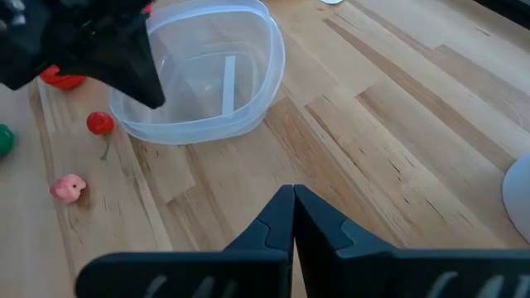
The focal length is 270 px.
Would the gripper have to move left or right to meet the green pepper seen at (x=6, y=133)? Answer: left
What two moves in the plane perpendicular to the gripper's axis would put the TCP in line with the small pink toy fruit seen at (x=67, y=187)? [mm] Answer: left: 212 mm; down: 71 mm
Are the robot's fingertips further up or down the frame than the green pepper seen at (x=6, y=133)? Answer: down
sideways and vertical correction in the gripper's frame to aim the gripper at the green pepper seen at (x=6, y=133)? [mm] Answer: left: 326 mm; down: 36 mm
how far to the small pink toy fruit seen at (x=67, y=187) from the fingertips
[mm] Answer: around 264 mm
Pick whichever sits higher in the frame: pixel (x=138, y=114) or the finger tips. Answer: pixel (x=138, y=114)
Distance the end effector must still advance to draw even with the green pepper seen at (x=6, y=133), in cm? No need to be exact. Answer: around 21 cm
